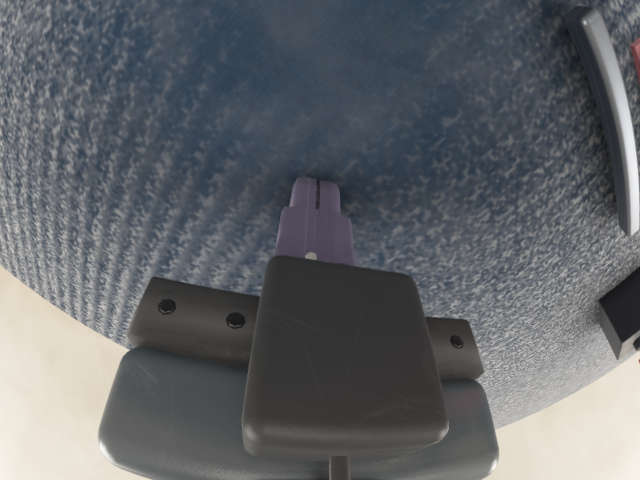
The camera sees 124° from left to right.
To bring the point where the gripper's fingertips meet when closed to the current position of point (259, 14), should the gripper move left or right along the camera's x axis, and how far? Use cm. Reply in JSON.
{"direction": "left", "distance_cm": 2.1}

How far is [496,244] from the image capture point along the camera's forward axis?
0.580 feet

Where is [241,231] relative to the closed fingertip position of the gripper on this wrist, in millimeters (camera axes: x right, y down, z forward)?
(-43, 16, 14)

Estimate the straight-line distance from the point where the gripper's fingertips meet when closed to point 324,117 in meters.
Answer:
0.05

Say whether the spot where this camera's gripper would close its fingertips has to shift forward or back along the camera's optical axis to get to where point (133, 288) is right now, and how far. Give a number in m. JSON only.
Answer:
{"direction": "forward", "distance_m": 0.054}

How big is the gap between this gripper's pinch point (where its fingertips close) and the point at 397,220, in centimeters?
5.0

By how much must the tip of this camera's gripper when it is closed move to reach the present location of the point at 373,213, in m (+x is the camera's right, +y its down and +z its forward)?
(0.034, 0.006, 0.005)

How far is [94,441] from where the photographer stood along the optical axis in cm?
105.1

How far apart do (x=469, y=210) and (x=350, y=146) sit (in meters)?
0.08

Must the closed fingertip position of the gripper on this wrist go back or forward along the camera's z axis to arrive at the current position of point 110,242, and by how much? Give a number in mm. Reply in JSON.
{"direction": "forward", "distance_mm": 20}

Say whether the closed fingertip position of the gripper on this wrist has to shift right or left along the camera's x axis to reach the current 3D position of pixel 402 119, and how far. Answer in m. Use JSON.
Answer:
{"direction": "right", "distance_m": 0.042}

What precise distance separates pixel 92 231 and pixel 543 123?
29.8 centimetres

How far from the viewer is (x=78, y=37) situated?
0.09 metres

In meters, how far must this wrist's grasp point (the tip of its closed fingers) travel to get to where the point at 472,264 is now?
0.12

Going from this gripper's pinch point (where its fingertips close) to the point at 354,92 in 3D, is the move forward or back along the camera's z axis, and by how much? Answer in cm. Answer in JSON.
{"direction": "back", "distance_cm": 3.8}

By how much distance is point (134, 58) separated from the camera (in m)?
0.10

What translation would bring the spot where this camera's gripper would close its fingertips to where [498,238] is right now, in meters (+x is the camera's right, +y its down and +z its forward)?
(0.124, 0.020, 0.016)

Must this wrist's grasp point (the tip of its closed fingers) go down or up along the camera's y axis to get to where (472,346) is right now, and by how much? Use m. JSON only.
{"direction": "down", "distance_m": 0.052}

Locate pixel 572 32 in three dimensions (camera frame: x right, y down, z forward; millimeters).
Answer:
(116, -96, 75)

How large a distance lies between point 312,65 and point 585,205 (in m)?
0.21
